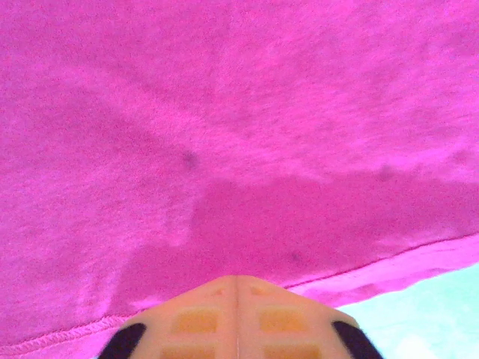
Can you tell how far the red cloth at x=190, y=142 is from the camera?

4.3 inches

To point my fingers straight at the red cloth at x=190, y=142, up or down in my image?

up

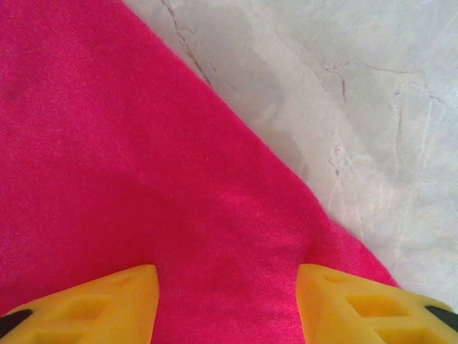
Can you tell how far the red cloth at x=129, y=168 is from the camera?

3.3 inches

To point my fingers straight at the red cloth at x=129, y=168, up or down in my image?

up

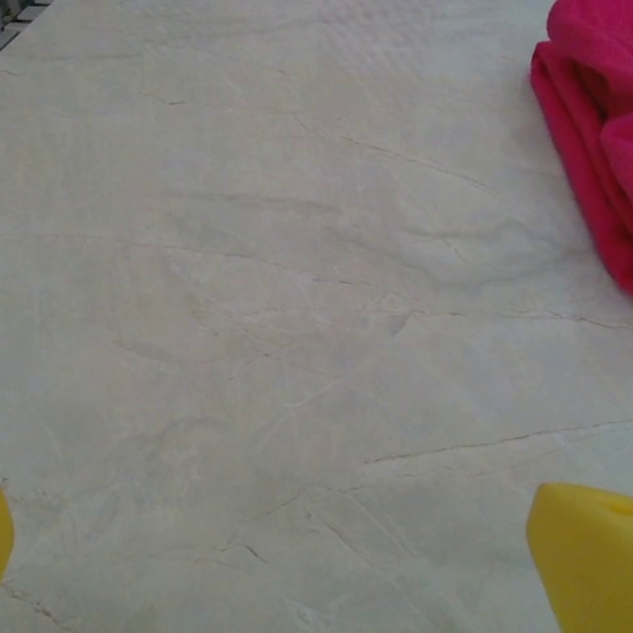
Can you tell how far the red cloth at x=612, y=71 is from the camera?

8.0 inches

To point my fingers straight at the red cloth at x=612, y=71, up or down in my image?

up

